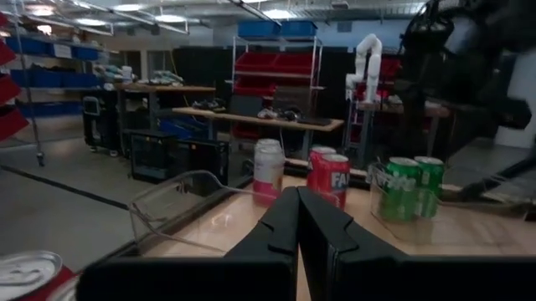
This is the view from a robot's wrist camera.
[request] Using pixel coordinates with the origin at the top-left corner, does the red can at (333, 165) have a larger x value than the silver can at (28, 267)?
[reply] Yes.
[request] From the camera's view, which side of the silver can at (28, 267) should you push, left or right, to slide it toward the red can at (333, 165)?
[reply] Left.
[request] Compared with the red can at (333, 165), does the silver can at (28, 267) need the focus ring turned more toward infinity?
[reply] No.
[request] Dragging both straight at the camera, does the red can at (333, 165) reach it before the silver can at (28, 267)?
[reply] No.
